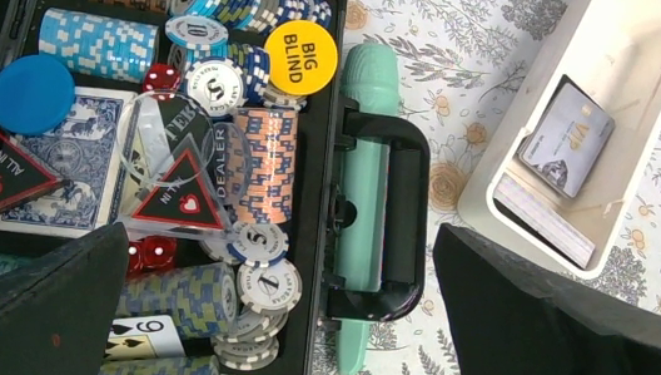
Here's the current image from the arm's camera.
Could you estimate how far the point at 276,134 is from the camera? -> About 12.4 inches.
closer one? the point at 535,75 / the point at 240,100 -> The point at 240,100.
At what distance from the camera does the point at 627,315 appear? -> About 3.5 inches.
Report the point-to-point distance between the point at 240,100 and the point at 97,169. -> About 3.8 inches.
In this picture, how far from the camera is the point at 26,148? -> About 11.5 inches.
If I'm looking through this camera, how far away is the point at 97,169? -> About 11.7 inches.
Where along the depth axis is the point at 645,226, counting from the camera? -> About 18.8 inches.
